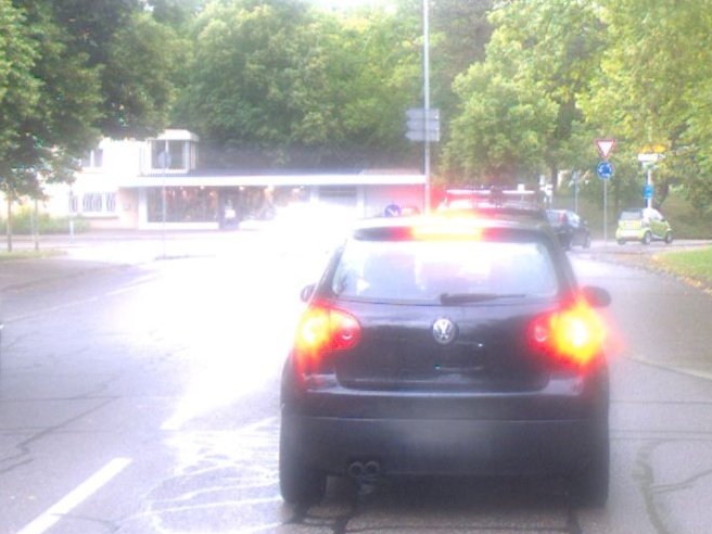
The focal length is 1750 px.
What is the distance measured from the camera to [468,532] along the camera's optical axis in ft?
27.8

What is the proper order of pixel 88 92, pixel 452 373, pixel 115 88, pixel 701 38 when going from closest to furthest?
pixel 452 373, pixel 701 38, pixel 88 92, pixel 115 88

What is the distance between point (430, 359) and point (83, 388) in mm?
7555

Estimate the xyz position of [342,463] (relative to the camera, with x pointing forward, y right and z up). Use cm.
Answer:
(870, -7, -92)

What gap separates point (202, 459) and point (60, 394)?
4.44 metres

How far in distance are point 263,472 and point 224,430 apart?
1820 mm

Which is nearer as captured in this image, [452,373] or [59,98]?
[452,373]

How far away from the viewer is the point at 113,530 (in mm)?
8564

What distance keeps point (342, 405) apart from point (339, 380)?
4.8 inches

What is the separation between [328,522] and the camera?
29.0 ft

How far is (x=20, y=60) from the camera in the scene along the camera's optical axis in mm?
43295

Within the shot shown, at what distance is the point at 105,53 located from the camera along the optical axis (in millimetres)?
51024

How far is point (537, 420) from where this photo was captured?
28.0 ft

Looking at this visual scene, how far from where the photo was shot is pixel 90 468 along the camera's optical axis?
1065 cm

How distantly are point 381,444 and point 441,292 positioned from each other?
0.83 metres

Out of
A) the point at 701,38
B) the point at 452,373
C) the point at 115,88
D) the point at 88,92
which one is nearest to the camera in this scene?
the point at 452,373

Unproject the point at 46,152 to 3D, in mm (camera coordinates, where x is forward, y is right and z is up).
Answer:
(55743, -9661, 3436)

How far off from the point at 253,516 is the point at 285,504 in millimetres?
306

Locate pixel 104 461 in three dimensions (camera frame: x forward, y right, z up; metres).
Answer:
(11.00, -1.54, -1.14)

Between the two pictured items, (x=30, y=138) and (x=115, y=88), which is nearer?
(x=30, y=138)

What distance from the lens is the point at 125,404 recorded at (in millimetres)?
14019

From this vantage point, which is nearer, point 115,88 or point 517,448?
point 517,448

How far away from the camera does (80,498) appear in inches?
372
